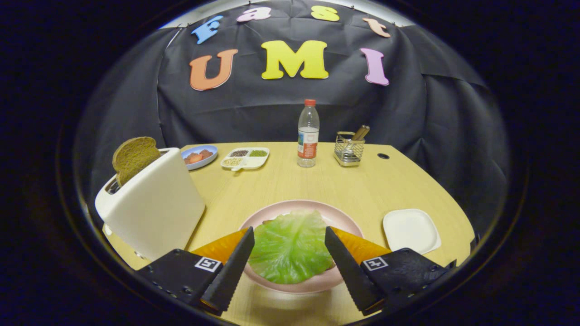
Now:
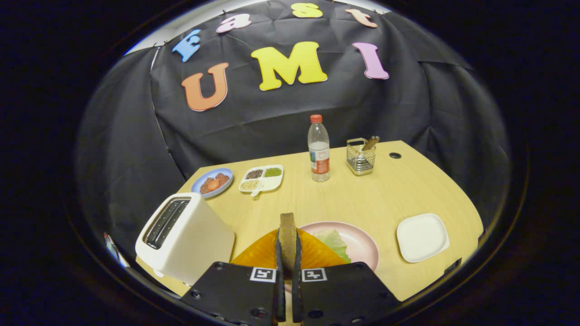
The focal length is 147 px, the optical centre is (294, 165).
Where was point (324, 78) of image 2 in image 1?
[325, 75]
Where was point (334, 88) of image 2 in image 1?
[333, 86]
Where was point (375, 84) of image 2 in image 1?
[374, 89]
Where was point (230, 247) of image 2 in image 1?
[197, 220]
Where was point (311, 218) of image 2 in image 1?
[290, 197]
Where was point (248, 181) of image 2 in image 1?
[231, 159]
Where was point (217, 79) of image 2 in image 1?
[223, 62]
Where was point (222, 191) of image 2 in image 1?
[203, 165]
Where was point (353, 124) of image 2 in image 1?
[346, 124]
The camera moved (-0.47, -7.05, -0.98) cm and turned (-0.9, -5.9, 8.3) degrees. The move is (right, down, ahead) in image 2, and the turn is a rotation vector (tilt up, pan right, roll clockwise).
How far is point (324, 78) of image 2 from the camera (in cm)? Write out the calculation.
Same point in image 1: (325, 75)
Lens distortion: too large to triangulate
Estimated depth ≈ 61.9 cm
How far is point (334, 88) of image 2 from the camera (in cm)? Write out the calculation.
Same point in image 1: (333, 86)
Lens distortion: too large to triangulate
Estimated depth ≈ 64.7 cm
